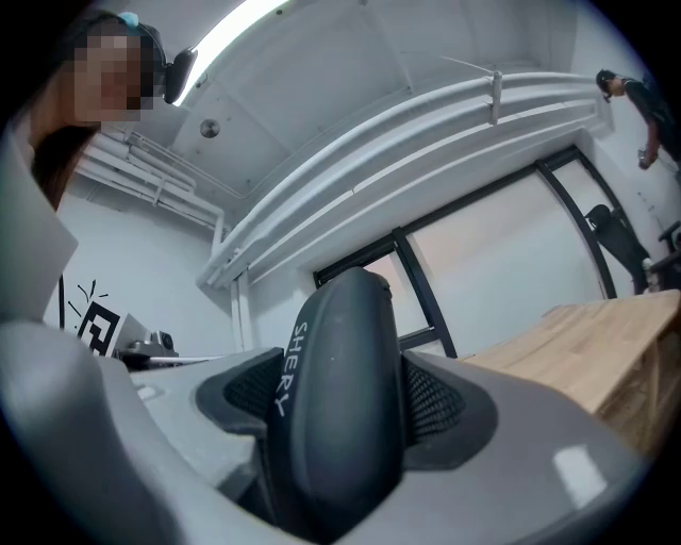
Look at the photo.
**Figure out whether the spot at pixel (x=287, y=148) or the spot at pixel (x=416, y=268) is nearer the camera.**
the spot at pixel (x=416, y=268)

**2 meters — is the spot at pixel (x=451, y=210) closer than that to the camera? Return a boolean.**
true

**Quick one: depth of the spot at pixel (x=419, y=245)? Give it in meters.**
The spot at pixel (x=419, y=245) sits about 1.3 meters away.

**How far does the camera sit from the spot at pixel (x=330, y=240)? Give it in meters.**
Its depth is about 1.4 meters.

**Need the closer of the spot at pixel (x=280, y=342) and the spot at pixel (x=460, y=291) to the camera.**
That's the spot at pixel (x=460, y=291).

